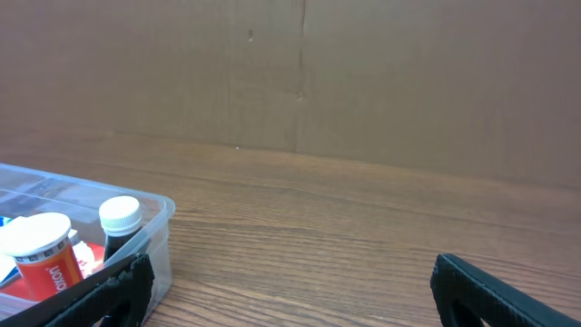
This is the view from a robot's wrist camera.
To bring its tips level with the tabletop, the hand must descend 18.9 cm.
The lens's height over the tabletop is 26.1 cm.
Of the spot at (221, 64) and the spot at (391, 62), the spot at (391, 62) is higher.
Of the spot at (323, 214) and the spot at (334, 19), the spot at (334, 19) is higher.
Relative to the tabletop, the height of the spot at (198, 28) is 23.9 cm.
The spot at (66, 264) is 11.4 cm above the tabletop.
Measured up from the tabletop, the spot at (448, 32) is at 25.7 cm.
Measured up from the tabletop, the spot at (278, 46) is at 21.6 cm.
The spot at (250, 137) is 2.5 cm above the tabletop.
